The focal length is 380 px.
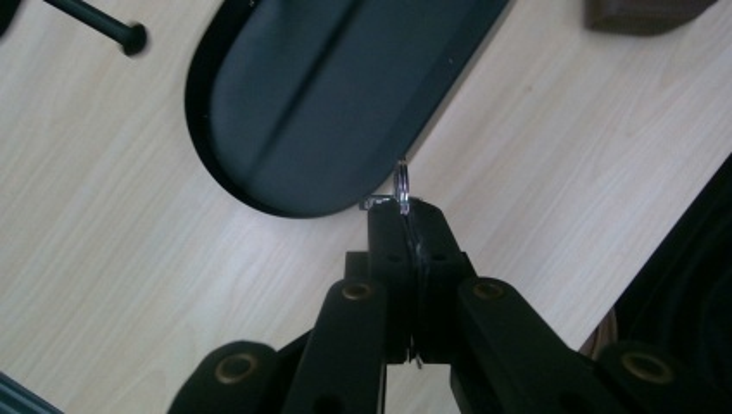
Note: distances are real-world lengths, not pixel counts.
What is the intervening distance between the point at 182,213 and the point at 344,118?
139mm

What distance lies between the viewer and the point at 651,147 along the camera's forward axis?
0.903 ft

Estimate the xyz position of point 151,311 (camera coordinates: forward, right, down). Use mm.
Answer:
(285, -164, 80)

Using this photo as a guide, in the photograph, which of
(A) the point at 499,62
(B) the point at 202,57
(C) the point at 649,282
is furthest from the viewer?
(C) the point at 649,282

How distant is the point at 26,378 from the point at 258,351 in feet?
1.150

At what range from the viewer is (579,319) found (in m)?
0.284

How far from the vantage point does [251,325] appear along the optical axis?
285 millimetres

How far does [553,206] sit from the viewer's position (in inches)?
10.97

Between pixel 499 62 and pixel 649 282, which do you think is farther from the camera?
pixel 649 282

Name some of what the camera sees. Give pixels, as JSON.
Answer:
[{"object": "small metal key ring", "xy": [401, 185]}]

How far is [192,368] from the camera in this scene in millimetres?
289

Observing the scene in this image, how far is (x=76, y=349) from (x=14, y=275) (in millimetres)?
72

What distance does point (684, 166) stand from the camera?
0.276m

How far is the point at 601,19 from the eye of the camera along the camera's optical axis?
0.255 meters

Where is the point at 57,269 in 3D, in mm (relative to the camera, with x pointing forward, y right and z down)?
(280, -232, 47)

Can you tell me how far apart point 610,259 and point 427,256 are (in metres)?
0.263

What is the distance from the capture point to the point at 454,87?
27.2cm

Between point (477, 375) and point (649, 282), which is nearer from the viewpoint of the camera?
point (477, 375)
